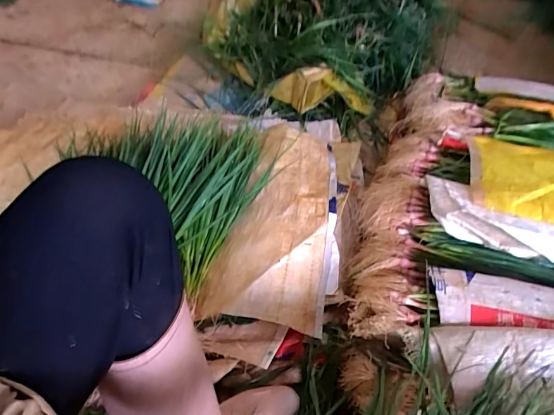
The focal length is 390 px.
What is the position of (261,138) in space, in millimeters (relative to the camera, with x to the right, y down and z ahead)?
(-40, -189, 1074)

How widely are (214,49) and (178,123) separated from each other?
70.1 cm

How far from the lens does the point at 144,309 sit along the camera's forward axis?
0.38 meters

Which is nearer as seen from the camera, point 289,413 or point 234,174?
point 289,413

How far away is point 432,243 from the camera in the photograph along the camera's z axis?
0.76m

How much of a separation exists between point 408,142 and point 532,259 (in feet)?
1.30

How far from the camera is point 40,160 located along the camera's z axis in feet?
3.20

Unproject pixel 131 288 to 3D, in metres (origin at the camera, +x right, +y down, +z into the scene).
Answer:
(-0.132, 0.074, 0.362)

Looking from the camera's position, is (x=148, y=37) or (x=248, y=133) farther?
(x=148, y=37)

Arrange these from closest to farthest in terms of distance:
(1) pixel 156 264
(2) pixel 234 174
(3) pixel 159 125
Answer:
(1) pixel 156 264, (2) pixel 234 174, (3) pixel 159 125

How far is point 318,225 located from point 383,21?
2.994 feet

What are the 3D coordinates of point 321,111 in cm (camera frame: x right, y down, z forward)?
(14.7, -31.7, 128.5)

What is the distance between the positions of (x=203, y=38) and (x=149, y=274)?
1592mm

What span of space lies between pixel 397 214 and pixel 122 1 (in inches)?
65.53

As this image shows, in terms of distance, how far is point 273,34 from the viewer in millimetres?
1538

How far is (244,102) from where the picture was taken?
1.32 metres

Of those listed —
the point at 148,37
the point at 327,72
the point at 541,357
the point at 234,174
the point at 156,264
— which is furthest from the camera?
the point at 148,37

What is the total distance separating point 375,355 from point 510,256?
1.051ft

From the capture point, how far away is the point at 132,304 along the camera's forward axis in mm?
366

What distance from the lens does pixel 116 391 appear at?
425 millimetres

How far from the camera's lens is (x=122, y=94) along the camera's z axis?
140.5cm

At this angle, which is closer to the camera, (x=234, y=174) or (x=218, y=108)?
(x=234, y=174)

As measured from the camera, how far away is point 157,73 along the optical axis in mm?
1398
